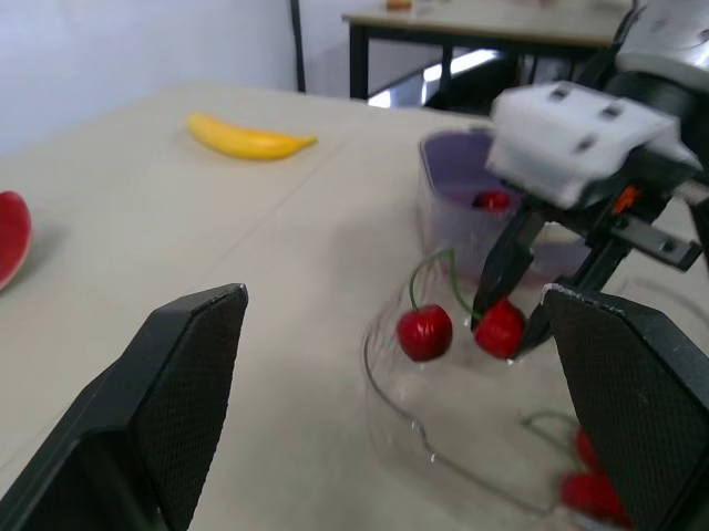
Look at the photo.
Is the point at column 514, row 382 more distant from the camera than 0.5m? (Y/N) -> N
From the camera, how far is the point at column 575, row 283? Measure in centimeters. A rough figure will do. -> 21
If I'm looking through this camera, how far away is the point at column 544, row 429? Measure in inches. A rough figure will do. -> 10
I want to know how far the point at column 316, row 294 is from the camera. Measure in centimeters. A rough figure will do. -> 34
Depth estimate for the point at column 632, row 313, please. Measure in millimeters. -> 73
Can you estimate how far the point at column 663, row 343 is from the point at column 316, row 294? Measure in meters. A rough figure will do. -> 0.29
